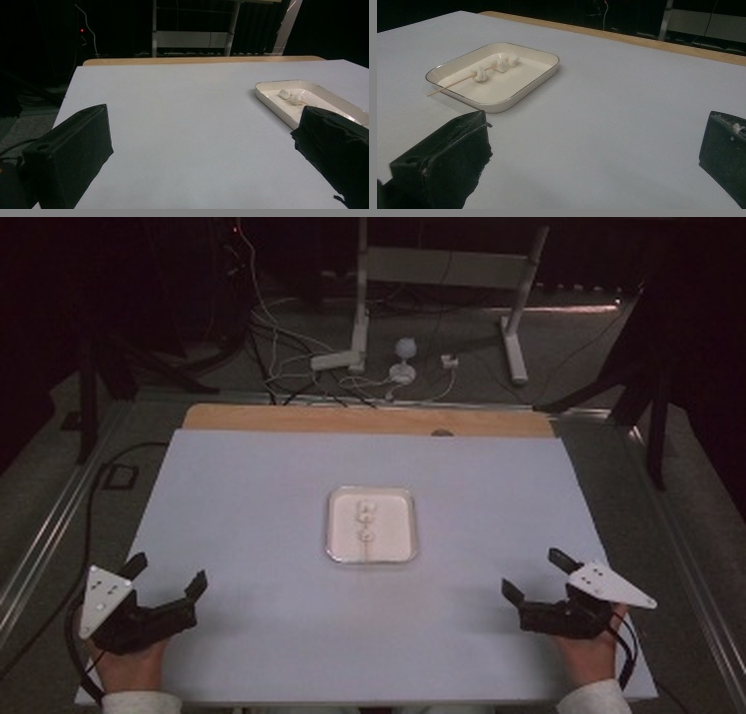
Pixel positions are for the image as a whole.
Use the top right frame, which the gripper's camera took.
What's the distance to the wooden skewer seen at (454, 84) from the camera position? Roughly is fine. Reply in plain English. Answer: The scene depth at the wooden skewer seen at (454, 84) is 315 millimetres.
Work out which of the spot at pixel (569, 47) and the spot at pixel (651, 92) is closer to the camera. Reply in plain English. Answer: The spot at pixel (569, 47) and the spot at pixel (651, 92) differ in depth, and the closer of them is the spot at pixel (651, 92).
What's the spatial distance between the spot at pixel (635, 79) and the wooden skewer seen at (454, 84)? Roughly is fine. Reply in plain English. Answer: The distance separating the spot at pixel (635, 79) and the wooden skewer seen at (454, 84) is roughly 260 millimetres.
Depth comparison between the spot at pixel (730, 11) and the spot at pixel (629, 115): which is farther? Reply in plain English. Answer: When the spot at pixel (730, 11) and the spot at pixel (629, 115) are compared by camera distance, the farther is the spot at pixel (730, 11).
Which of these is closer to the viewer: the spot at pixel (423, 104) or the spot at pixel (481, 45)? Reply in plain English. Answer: Depth-wise, of the spot at pixel (423, 104) and the spot at pixel (481, 45), the nearer is the spot at pixel (423, 104).
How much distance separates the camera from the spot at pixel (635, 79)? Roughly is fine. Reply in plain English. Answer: From the lens, the spot at pixel (635, 79) is about 313 millimetres away.
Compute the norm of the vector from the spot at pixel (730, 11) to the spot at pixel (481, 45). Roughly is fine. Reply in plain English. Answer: The spot at pixel (481, 45) lies at a distance from the spot at pixel (730, 11) of about 1771 millimetres.
